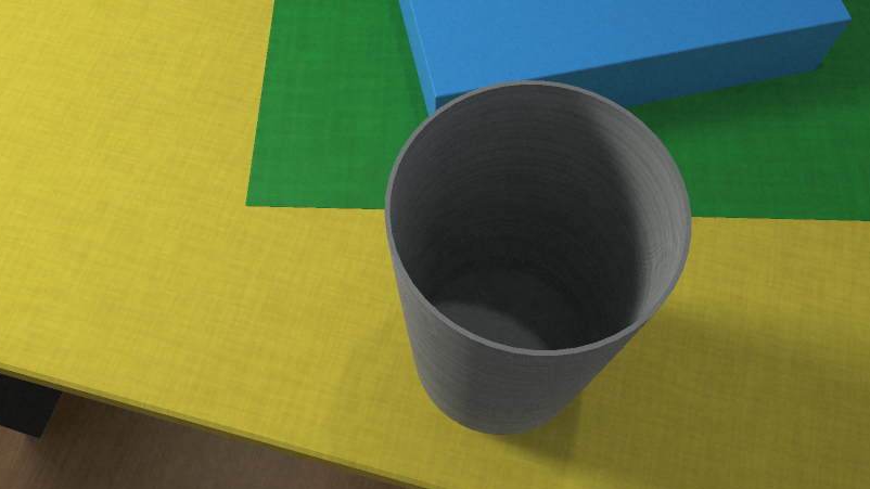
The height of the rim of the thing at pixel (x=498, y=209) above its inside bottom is 13.0 centimetres.
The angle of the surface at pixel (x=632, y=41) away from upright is 90 degrees.
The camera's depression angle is 66 degrees.
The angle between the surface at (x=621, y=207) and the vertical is 1 degree.
